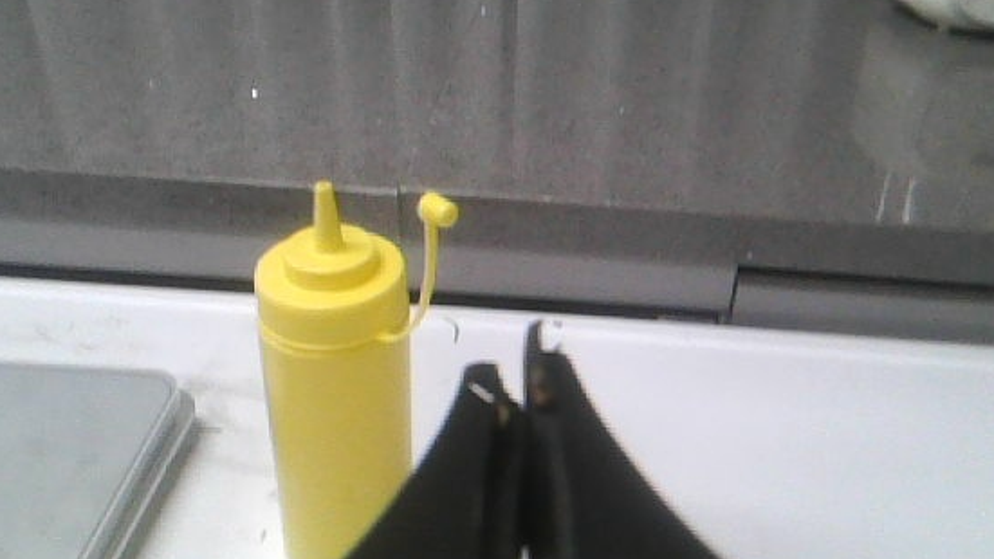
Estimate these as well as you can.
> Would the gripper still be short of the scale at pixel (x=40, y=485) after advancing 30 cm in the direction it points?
No
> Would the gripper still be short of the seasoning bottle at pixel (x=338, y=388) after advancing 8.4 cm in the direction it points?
Yes
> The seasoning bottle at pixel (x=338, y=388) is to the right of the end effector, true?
No
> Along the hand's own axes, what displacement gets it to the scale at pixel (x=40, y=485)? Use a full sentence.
The fingertips will meet the scale at pixel (x=40, y=485) after a gripper-frame move of 21.9 cm to the left, 20.5 cm down and 24.0 cm forward.
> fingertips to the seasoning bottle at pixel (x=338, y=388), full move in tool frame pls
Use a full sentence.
In the end effector's frame, the offset from the fingertips to the seasoning bottle at pixel (x=338, y=388) is 7.1 cm to the left, 13.0 cm down and 20.6 cm forward.
